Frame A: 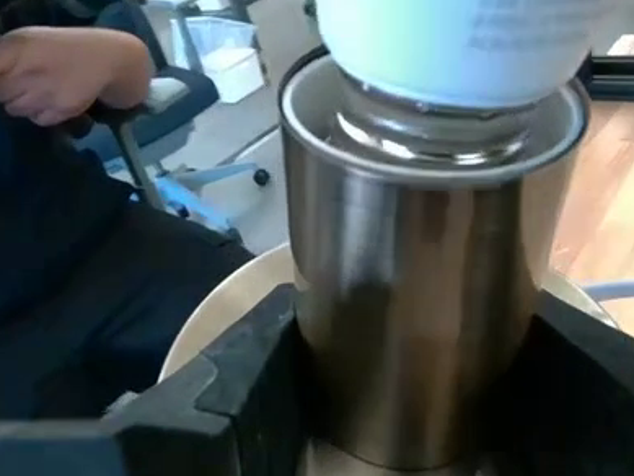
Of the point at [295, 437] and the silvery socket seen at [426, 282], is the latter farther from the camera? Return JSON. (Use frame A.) {"value": false}
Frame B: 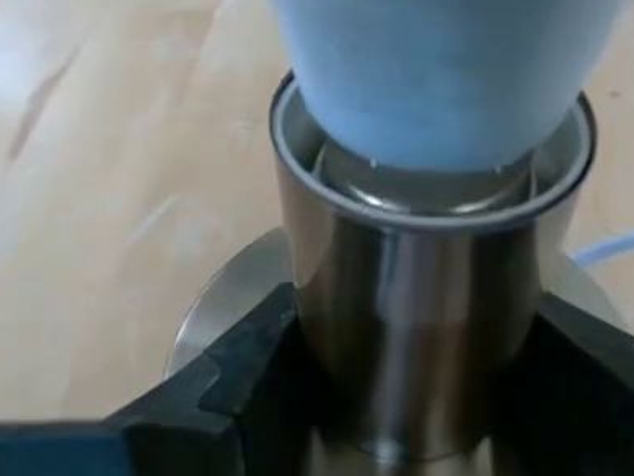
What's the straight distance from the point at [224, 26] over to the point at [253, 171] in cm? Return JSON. {"value_cm": 7.5}
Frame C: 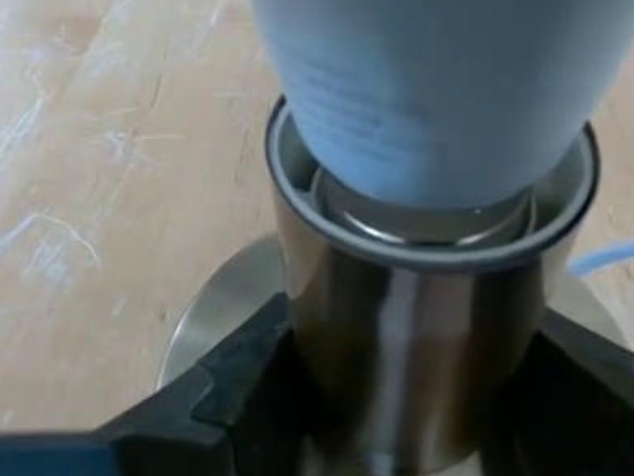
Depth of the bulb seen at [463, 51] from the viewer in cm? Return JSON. {"value_cm": 4.2}
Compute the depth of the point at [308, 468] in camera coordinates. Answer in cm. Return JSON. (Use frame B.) {"value_cm": 9.6}
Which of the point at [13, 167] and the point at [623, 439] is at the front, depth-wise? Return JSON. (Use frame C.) {"value": "point at [623, 439]"}
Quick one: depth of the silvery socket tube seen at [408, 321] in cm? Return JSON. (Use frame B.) {"value_cm": 6.7}
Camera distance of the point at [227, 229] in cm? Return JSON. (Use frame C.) {"value_cm": 15.5}
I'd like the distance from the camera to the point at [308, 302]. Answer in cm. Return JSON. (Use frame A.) {"value_cm": 7.8}
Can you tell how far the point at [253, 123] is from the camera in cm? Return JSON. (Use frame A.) {"value_cm": 225.8}
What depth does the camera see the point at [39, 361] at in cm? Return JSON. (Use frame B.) {"value_cm": 13.5}
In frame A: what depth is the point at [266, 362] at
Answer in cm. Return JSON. {"value_cm": 7.4}
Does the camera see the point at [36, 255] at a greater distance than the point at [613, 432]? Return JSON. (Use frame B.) {"value": true}
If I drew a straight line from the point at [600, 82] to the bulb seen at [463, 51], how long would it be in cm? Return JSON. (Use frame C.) {"value_cm": 1.6}
